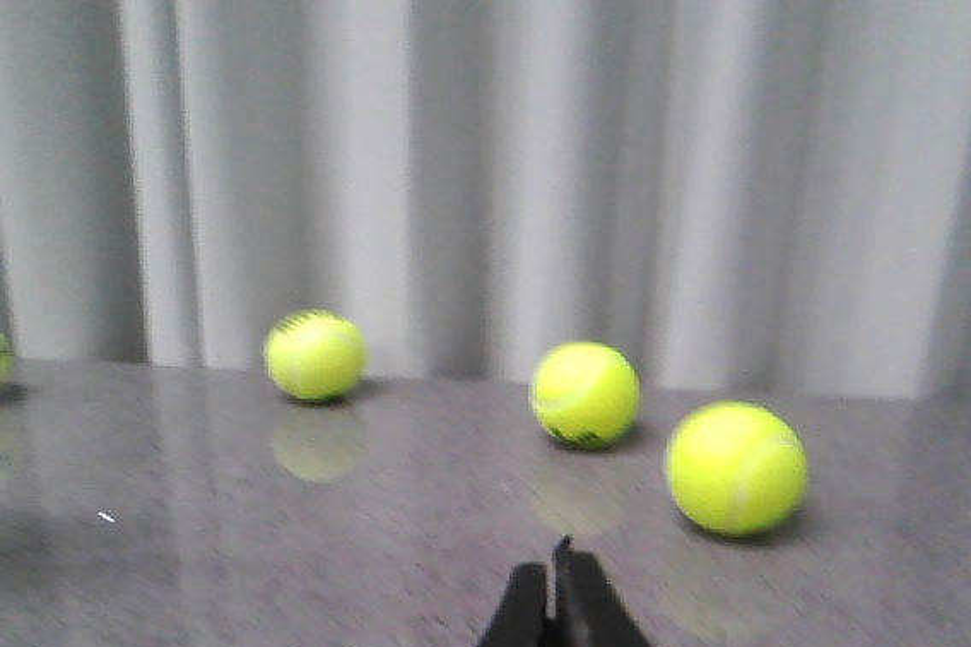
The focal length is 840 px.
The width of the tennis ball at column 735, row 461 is 7.0 centimeters.
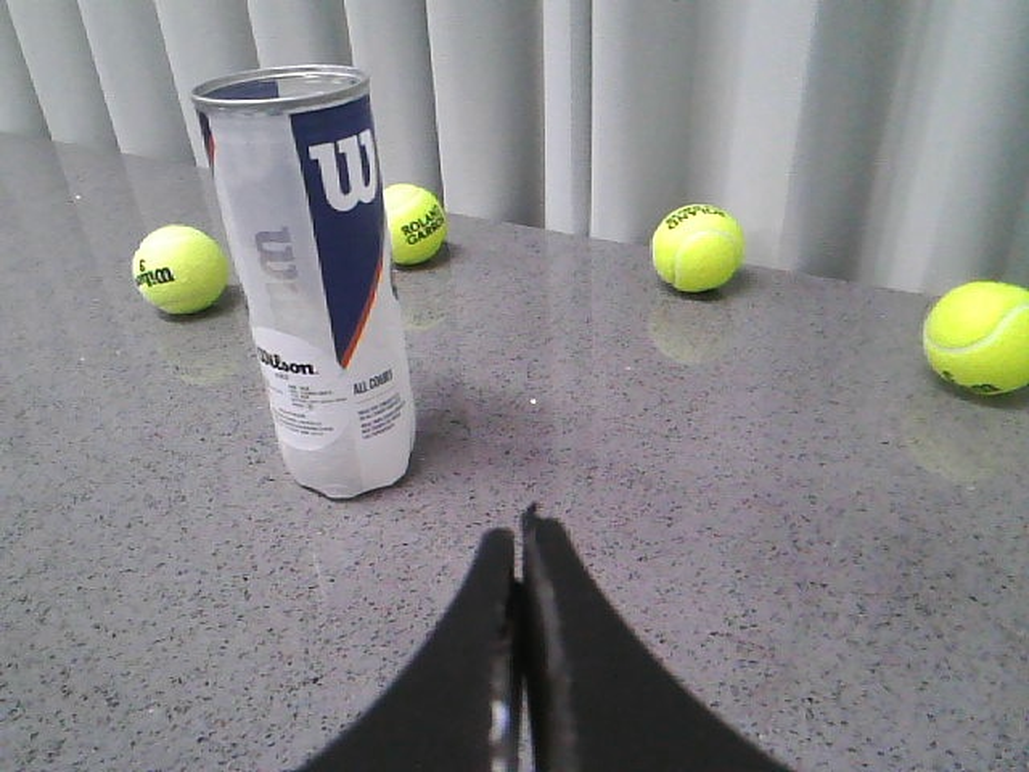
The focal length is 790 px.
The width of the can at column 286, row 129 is 6.6 centimeters.
